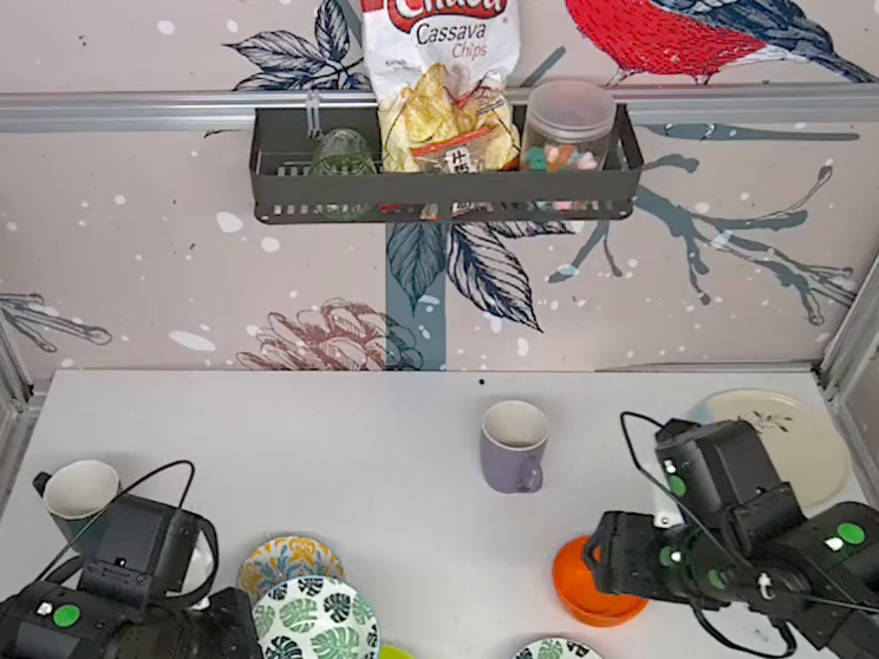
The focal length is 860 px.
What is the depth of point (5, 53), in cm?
92.0
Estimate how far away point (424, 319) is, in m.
1.228
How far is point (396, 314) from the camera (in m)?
1.222
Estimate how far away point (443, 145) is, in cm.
85.5
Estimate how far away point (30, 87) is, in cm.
93.2
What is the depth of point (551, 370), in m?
1.266
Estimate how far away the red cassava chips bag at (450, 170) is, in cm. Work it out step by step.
Edges: (381, 171), (520, 169)
Physical size ~ 15.0 cm
Apparent size = sqrt((520 - 381)**2 + (171 - 169)**2) = 139 px
Distance = focal length * physical size / apparent size = 860 * 15.0 / 139 = 92.8 cm
